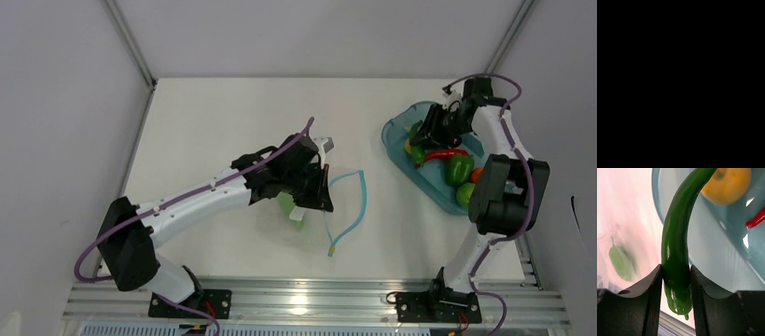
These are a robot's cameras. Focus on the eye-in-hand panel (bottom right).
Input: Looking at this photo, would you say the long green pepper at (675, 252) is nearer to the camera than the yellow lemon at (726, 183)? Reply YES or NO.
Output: YES.
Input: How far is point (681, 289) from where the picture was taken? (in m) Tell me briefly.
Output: The range from the camera to point (681, 289) is 0.130 metres.
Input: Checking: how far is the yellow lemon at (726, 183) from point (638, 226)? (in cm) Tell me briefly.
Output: The vector from the yellow lemon at (726, 183) to point (638, 226) has a length of 26.6 centimetres.
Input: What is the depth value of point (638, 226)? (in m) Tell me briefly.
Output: The depth of point (638, 226) is 0.363 metres.
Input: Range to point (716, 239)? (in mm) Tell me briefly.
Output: The distance from the camera to point (716, 239) is 253 millimetres.
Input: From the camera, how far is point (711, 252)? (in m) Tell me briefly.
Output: In this image, the depth of point (711, 252) is roughly 0.272 metres.
